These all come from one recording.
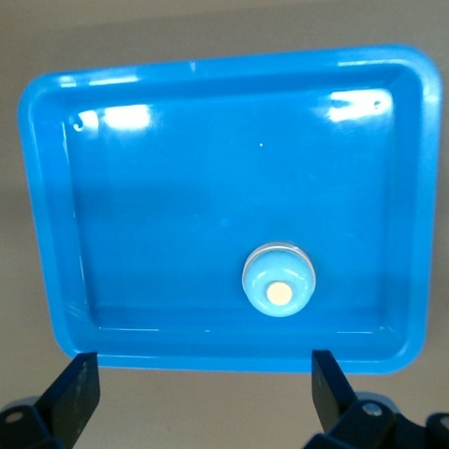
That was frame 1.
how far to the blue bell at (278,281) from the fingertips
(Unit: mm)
around 140 mm
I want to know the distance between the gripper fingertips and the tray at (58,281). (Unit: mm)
around 221 mm
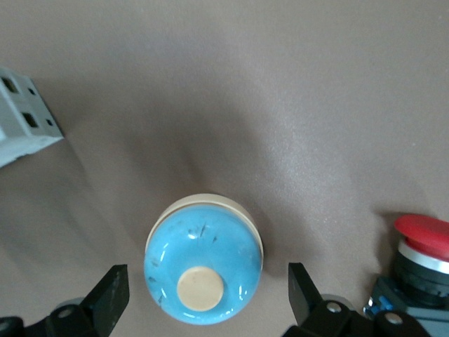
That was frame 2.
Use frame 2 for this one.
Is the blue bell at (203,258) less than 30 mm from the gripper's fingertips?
no
